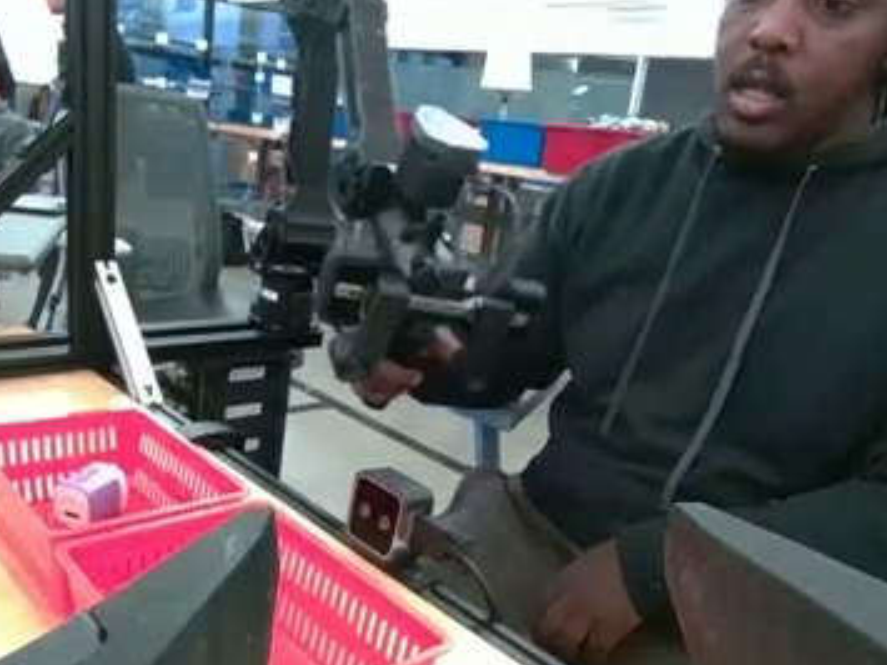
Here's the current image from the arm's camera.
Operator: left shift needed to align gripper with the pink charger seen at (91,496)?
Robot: Yes.
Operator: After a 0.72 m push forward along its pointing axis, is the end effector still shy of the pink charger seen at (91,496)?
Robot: No.
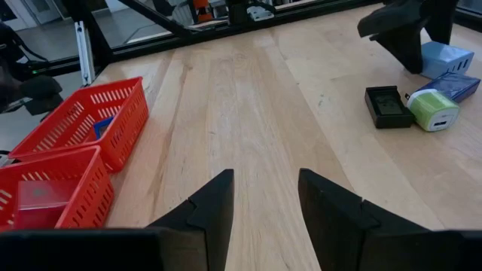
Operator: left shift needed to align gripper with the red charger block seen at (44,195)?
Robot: Yes.
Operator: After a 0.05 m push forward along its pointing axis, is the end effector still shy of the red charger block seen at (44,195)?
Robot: Yes.
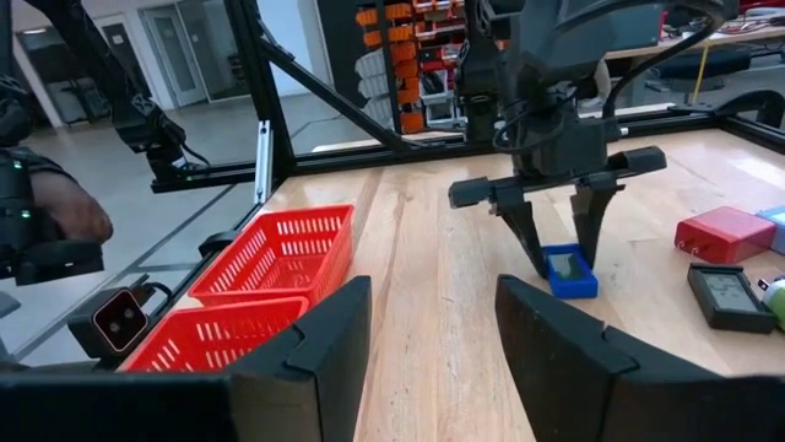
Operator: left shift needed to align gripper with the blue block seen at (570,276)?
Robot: No.
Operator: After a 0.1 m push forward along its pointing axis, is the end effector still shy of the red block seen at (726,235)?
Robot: Yes.
